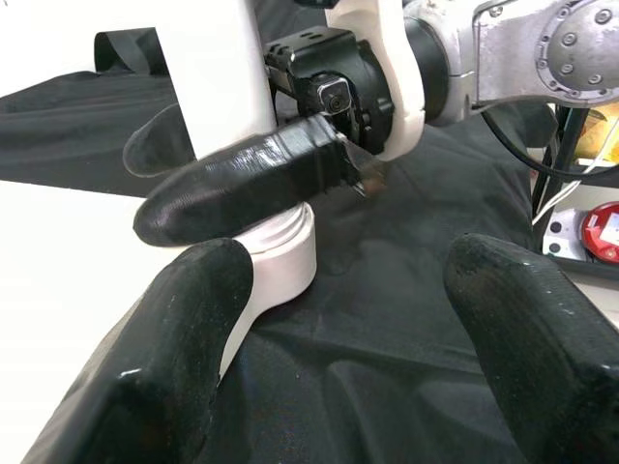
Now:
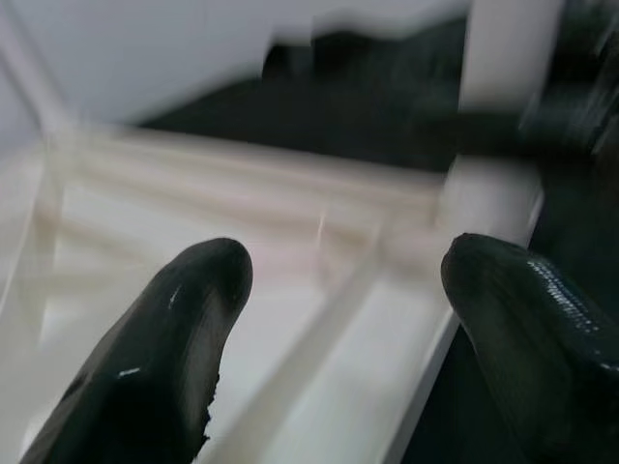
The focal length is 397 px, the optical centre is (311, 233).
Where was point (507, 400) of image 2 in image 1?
on the gripper
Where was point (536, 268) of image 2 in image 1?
on the gripper
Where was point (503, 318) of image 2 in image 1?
on the gripper
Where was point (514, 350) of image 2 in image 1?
on the gripper
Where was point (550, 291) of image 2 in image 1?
on the gripper
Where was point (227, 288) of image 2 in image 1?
on the gripper
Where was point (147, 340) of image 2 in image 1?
on the gripper
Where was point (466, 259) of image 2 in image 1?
on the gripper
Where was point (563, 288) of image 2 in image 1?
on the gripper
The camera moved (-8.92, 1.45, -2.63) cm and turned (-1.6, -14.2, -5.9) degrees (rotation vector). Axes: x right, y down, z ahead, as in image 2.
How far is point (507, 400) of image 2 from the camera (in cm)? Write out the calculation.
Same point in image 1: it moves with the camera, so can't triangulate
Estimated depth ≈ 7.4 cm
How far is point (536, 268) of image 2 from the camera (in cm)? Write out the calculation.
Same point in image 1: it moves with the camera, so can't triangulate
Estimated depth ≈ 7.1 cm
